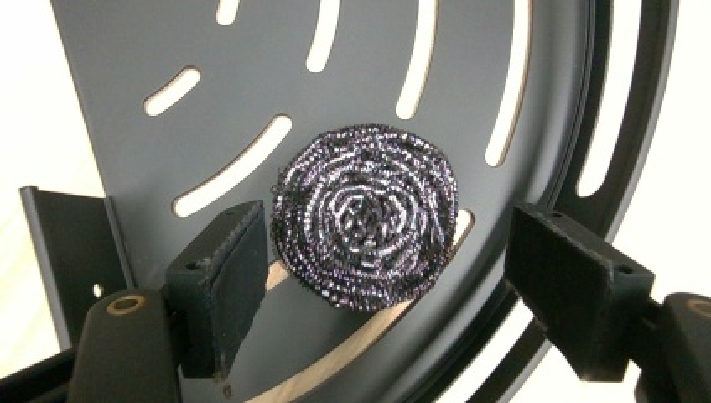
| the surface at [46, 195] distance to camera | 0.107 meters. |
| lens-to-dark slotted corner rack at [126, 42] distance | 0.145 meters. |
| the surface at [46, 195] / the surface at [56, 175] distance | 0.041 meters. |
| the steel scourer at [366, 217] depth estimate | 0.103 meters. |
| the surface at [347, 235] vs the surface at [460, 29] farther | The surface at [460, 29]. |
| camera range to the surface at [529, 235] | 0.091 meters. |
